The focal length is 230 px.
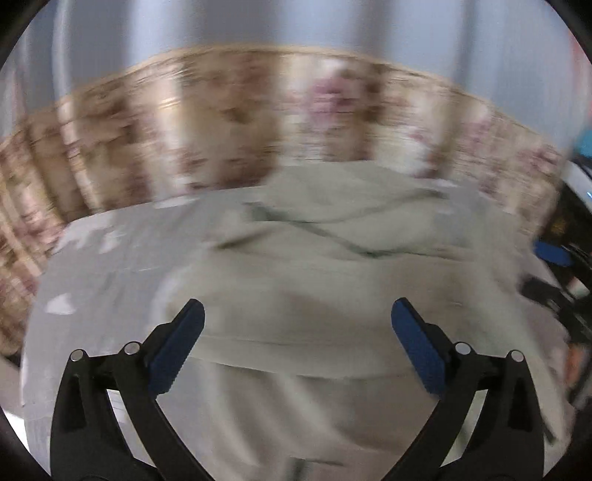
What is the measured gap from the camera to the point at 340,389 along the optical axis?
161mm

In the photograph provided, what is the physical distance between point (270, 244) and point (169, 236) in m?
0.162

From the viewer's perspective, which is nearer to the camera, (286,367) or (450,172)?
(286,367)

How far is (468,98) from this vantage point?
402 mm

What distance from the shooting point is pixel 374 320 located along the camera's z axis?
21.0 centimetres

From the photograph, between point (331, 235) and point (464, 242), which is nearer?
point (331, 235)

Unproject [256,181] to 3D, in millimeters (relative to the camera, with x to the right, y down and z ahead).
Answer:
(-89, -125, 504)

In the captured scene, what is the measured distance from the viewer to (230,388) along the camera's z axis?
16.4 centimetres

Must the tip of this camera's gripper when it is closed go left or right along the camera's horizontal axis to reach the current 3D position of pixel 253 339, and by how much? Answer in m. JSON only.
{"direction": "left", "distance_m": 0.035}

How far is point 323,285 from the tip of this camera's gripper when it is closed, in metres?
0.095

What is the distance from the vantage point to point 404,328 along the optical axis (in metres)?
0.089

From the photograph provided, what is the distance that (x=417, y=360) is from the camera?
73mm

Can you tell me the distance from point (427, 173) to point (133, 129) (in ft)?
2.248

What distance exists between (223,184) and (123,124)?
0.256m

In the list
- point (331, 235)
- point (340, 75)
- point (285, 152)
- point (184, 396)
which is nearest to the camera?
point (184, 396)

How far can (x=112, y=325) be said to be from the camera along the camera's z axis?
0.621 feet

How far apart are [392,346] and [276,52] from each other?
48.2cm

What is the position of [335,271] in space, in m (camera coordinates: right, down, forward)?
(0.043, 0.038, 0.244)

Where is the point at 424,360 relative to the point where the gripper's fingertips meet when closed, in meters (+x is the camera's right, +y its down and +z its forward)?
(0.049, 0.013, -0.063)

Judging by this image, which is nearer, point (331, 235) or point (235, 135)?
point (331, 235)

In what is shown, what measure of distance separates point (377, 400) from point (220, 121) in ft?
1.421

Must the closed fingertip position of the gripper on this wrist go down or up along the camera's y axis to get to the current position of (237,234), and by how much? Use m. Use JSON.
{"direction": "up", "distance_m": 0.038}

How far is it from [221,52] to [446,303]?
1.522ft

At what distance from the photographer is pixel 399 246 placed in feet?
0.827

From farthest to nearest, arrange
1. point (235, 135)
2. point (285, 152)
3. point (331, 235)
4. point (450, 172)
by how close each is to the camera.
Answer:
1. point (450, 172)
2. point (285, 152)
3. point (235, 135)
4. point (331, 235)

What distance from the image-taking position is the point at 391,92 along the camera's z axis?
410mm

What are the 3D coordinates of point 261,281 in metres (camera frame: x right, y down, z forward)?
(-0.034, 0.045, 0.220)
